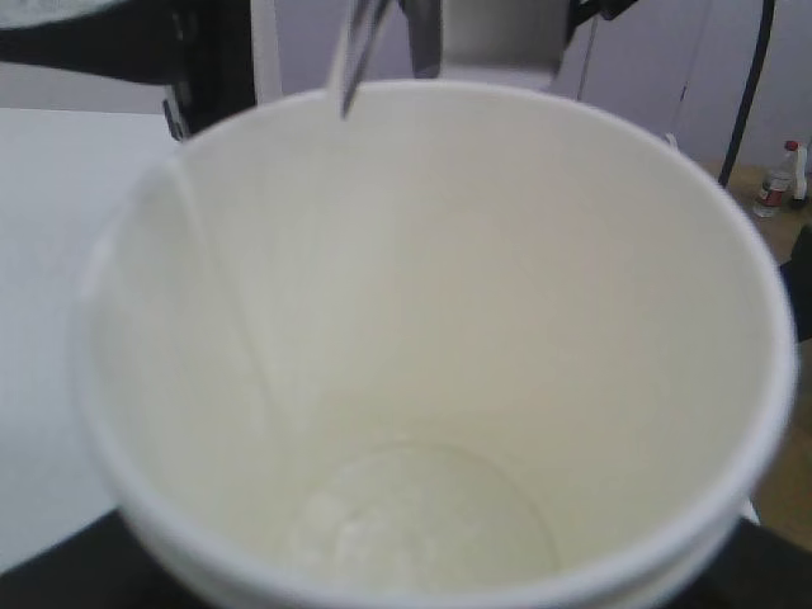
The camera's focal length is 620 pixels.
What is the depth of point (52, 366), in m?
0.302
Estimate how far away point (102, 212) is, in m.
0.411
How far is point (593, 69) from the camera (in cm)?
133.2
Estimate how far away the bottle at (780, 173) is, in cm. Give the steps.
Physical size ≈ 19.3 cm
Endpoints: (760, 216), (796, 142)
Apparent size = √((796 − 760)² + (216 − 142)²) = 82 px
Depth = focal length × physical size / apparent size = 620 × 19.3 / 82 = 145.9 cm
